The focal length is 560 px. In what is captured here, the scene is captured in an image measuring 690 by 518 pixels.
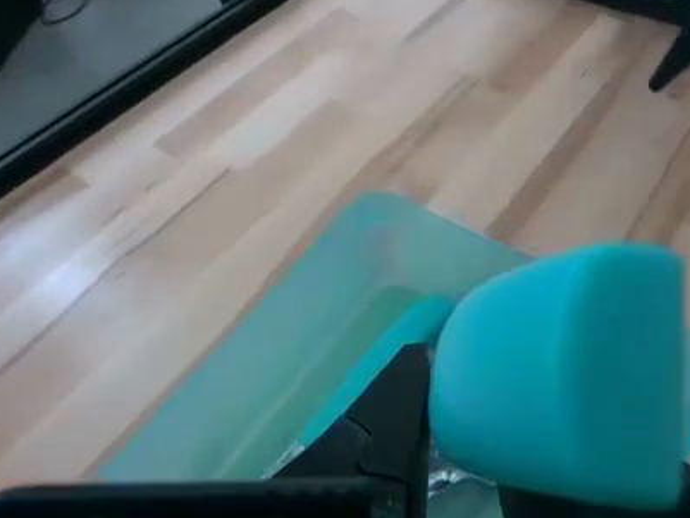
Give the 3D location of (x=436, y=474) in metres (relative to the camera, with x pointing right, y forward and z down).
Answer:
(0.043, 0.257, 0.101)

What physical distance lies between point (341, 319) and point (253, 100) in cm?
22.8

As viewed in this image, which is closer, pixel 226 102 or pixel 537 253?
pixel 537 253

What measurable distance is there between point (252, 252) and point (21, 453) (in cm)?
16.5

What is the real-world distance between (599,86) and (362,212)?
0.699 ft

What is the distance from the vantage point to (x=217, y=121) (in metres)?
0.456

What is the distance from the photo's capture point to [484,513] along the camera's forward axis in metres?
0.245

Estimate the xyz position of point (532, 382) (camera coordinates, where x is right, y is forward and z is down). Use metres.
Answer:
(0.020, 0.058, 0.013)

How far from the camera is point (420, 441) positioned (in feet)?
0.239

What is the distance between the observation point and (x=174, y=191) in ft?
1.361

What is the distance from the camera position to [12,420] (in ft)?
1.059

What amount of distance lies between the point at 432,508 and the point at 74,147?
38.8cm

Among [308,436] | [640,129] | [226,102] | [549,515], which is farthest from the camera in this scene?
[226,102]

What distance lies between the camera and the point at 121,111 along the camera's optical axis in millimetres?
480

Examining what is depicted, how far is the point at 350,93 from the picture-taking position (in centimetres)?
45.2

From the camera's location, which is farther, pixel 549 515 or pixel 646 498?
pixel 549 515

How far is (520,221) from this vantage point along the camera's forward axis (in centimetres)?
34.5

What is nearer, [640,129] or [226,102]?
[640,129]

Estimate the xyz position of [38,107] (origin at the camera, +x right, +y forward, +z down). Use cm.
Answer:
(-104.4, 203.6, -51.9)

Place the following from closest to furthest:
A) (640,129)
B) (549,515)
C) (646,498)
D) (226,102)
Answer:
(646,498) → (549,515) → (640,129) → (226,102)

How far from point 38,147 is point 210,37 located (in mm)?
173

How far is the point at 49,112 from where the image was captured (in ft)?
6.588
